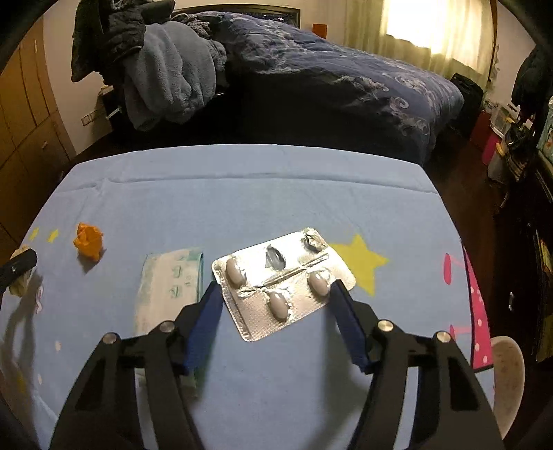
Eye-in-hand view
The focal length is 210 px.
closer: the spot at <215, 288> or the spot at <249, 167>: the spot at <215, 288>
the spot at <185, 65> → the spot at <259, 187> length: 52.5 centimetres
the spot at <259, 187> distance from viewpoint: 18.4 centimetres
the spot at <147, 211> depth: 16.7 centimetres
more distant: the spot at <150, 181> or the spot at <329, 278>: the spot at <150, 181>
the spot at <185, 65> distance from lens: 41.1 centimetres
